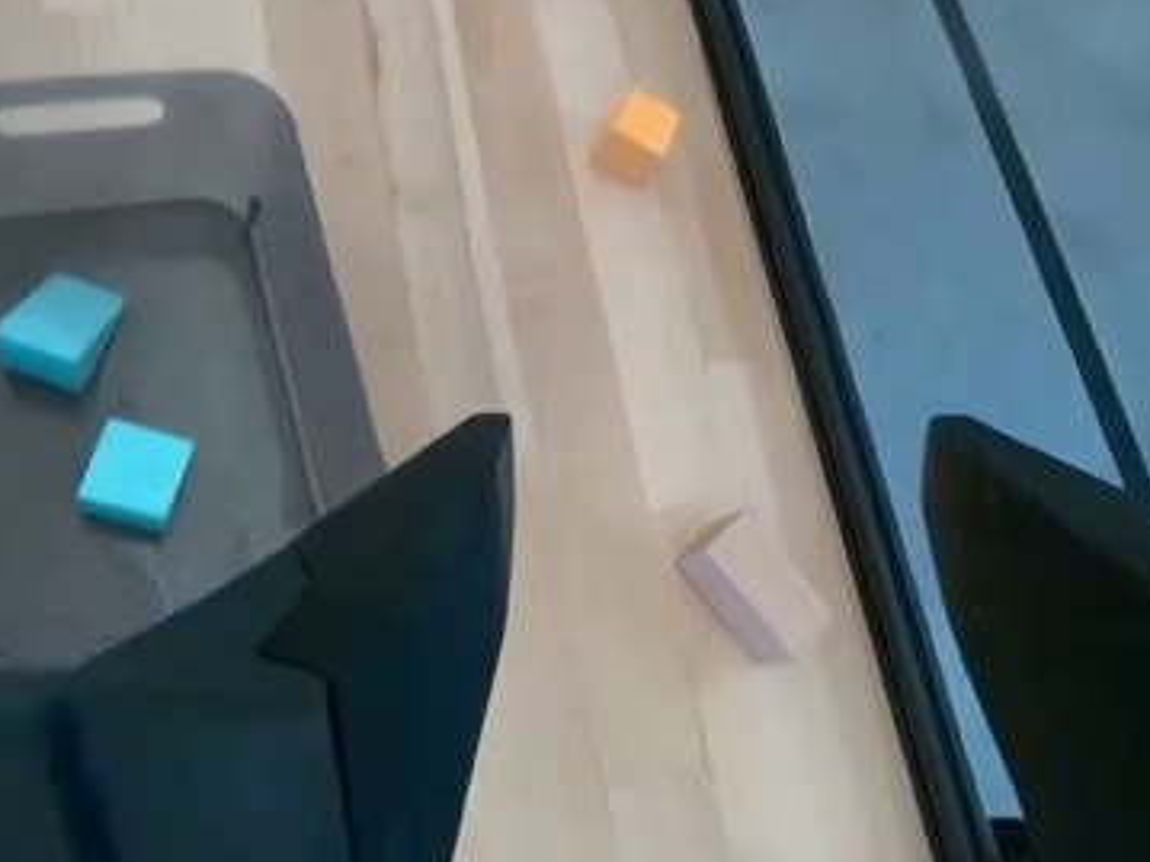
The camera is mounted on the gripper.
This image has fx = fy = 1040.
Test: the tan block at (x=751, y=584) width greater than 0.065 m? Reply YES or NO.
NO
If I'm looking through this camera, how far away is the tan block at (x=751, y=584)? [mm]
453 mm
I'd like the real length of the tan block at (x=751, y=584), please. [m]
0.068 m
